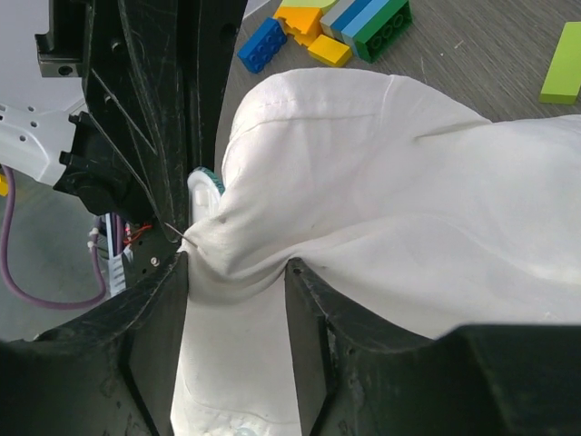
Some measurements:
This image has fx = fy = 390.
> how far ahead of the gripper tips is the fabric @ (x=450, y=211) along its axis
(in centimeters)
2.9 centimeters
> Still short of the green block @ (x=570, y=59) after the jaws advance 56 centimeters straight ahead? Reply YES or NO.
NO
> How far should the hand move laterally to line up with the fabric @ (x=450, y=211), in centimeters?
9.4 centimeters to the right
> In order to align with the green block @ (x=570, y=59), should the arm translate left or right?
right
